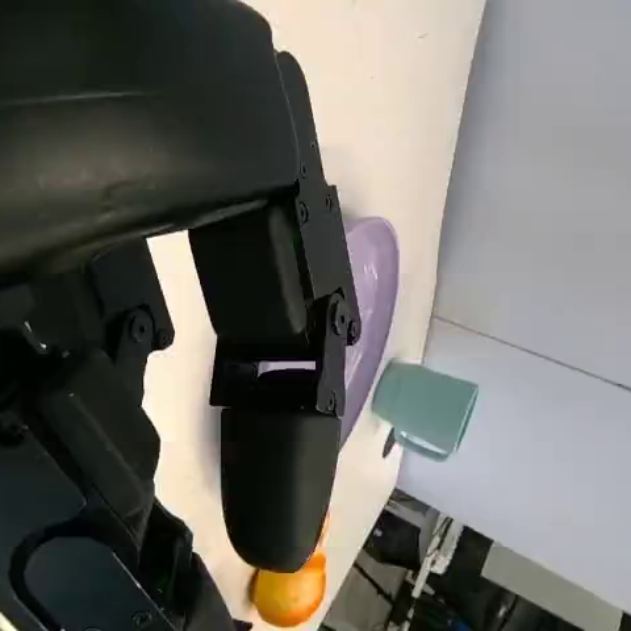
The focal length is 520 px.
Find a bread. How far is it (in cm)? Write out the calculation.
Position in the image: (289, 596)
Edges: (254, 607), (325, 577)
Size in pixels = sqrt((325 - 254)^2 + (607 - 577)^2) = 77 px
Physical size ≈ 6.1 cm
Distance = focal length * physical size / size in pixels = 520 * 6.1 / 77 = 41.2 cm
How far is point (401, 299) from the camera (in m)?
0.54
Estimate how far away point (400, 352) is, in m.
0.60
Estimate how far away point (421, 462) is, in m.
0.84
